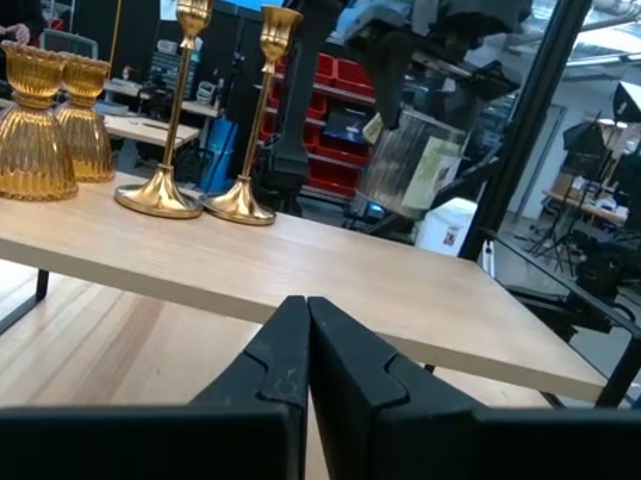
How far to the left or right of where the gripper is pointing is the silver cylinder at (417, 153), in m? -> Roughly 0.134 metres right.
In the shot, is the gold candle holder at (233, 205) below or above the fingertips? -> The gold candle holder at (233, 205) appears above the fingertips in the shot.
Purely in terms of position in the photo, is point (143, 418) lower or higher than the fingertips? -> In the photo, point (143, 418) appears lower than the fingertips.
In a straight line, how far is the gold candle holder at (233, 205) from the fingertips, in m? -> Approximately 0.265 metres.
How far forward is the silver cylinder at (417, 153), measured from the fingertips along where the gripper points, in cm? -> Estimated 34.4 centimetres.
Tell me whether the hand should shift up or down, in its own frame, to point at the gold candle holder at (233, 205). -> The gripper should go down.
